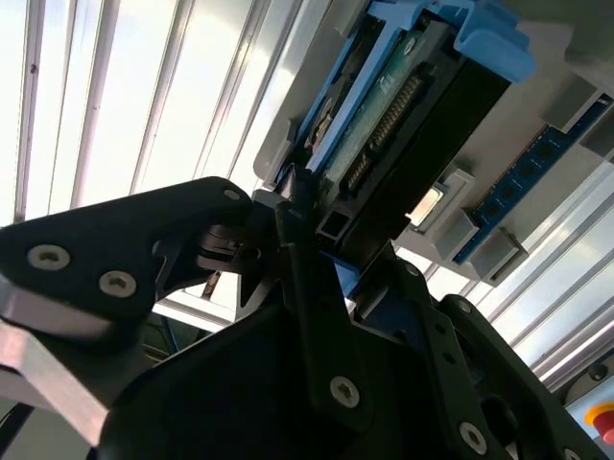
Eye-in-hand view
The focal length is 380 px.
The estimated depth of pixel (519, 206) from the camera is 0.270 meters.
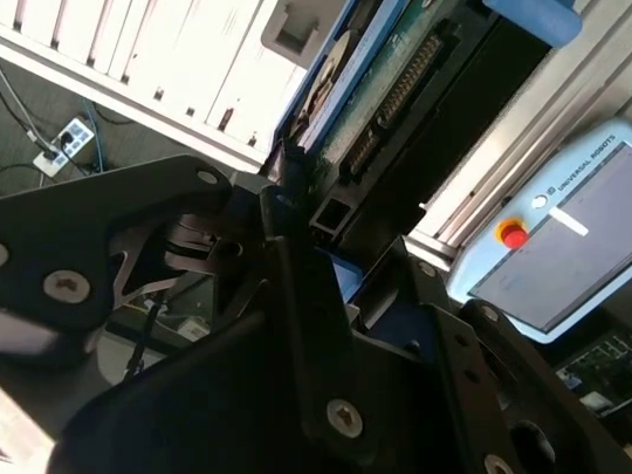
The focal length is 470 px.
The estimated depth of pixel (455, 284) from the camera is 0.636 meters.
